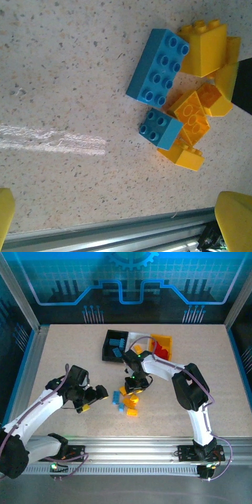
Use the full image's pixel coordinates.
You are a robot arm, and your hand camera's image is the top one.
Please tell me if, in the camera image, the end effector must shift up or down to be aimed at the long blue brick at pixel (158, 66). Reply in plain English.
Move up in the image.

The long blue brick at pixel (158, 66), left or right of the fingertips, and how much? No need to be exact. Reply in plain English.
0.04 meters to the right to line up with the long blue brick at pixel (158, 66).

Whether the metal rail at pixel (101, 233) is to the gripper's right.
no

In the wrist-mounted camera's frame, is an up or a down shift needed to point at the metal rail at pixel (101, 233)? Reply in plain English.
Down, in the camera frame.

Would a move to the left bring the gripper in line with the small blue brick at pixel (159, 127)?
no

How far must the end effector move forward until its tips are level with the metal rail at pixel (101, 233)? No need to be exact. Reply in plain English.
0.11 meters from the fingertips.

